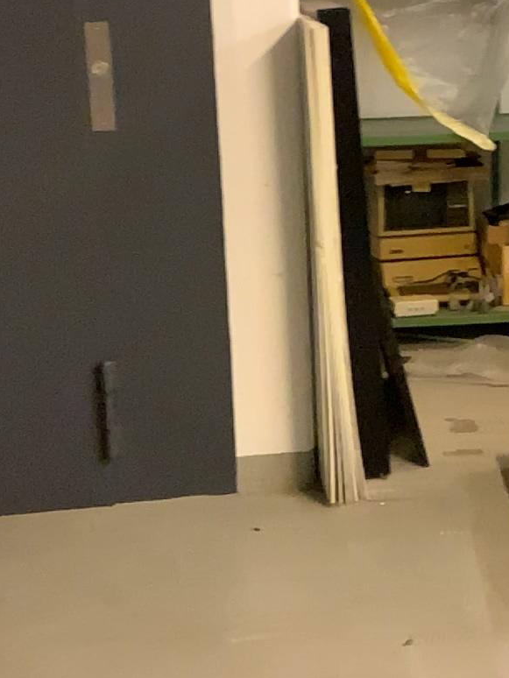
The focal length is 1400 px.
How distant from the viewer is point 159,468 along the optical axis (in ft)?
13.9

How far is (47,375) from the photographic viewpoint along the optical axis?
13.6 ft

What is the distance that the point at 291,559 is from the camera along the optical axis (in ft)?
12.4

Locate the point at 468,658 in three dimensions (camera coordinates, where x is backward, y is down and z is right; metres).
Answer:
(-3.18, 0.72, 0.49)

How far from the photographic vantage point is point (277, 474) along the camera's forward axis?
14.2 ft

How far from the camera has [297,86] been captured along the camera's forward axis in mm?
3975

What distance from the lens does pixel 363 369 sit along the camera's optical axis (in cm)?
427

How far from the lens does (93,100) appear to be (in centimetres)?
394

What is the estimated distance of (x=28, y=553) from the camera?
394 centimetres

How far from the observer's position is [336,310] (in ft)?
13.5
